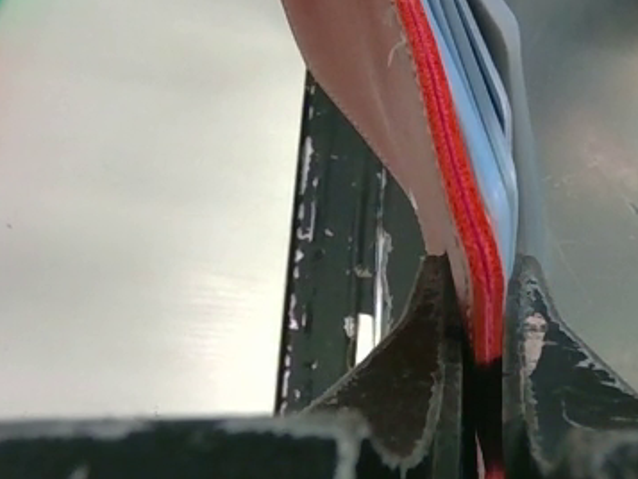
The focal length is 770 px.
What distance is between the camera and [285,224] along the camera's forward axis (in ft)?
1.876

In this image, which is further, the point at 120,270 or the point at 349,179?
the point at 349,179

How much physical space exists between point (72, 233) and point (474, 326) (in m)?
0.465

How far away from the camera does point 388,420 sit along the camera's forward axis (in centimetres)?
7.6

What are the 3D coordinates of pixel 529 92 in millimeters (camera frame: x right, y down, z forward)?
(188, -132, 669)

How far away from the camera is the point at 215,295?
54.4 centimetres

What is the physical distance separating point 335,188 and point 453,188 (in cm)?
48.5

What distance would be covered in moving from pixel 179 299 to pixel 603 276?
334mm

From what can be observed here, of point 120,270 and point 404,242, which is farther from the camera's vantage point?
point 404,242

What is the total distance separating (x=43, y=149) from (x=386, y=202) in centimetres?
23.4

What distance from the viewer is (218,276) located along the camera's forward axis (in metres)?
0.549

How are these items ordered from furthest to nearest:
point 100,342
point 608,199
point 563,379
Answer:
point 608,199
point 100,342
point 563,379

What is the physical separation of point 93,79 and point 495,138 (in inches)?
19.97

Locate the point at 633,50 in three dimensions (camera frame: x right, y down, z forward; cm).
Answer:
(31.3, -18.9, 72.2)

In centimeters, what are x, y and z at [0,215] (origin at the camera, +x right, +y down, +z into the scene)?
(-19.0, -1.7, 53.1)

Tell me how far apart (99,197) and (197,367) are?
12.9 cm

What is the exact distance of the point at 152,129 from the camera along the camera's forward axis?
1.880 ft

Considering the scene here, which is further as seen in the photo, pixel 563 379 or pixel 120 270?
pixel 120 270

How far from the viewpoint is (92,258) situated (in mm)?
534

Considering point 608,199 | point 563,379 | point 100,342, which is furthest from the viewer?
point 608,199

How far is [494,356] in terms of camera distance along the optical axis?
0.099 metres

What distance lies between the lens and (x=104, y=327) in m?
0.522

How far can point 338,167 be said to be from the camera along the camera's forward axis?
1.960ft
